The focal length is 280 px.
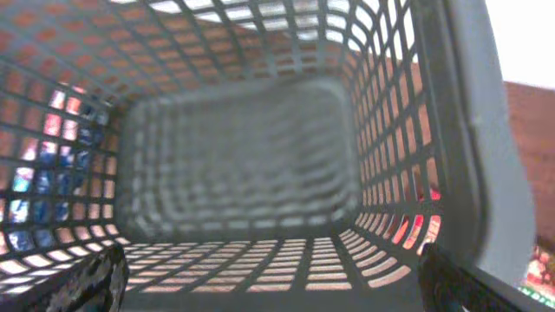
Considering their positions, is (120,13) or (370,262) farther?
(120,13)

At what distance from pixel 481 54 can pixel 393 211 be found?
0.146 m

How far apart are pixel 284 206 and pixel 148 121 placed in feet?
0.849

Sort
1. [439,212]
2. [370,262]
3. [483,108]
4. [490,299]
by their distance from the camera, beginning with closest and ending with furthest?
[490,299]
[483,108]
[439,212]
[370,262]

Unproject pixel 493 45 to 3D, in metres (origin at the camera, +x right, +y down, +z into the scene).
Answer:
(0.110, -0.055, 0.139)

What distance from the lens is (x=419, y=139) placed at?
191 mm

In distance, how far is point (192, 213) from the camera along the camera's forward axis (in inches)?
16.04

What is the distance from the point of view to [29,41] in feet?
0.995

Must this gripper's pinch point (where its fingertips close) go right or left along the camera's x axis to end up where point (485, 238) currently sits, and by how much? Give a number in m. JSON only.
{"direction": "right", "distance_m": 0.094}

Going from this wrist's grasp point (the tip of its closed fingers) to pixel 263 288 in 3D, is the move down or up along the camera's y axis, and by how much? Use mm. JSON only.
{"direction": "down", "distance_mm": 46}

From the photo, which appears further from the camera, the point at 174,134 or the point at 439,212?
the point at 174,134

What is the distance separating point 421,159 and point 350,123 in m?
0.215

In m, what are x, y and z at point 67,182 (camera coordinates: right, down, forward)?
(-0.262, 0.034, 0.351)

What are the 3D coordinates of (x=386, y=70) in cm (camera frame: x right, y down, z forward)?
(10.0, -7.6, 25.2)

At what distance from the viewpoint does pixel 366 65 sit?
31.1cm

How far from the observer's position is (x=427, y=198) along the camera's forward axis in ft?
0.594

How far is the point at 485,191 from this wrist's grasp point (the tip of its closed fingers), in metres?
0.104

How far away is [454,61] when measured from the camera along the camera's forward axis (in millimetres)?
146

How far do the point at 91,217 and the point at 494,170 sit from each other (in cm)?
43.7

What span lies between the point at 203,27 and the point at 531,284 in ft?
1.558

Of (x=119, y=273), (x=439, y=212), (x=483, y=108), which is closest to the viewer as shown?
(x=119, y=273)

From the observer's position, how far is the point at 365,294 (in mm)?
149

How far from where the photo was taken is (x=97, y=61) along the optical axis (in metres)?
0.362

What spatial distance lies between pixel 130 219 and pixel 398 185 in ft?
1.232

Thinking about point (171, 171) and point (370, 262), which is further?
point (171, 171)

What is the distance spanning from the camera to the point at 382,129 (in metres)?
0.270

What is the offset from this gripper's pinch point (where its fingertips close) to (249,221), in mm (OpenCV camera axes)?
(-36, 57, 297)
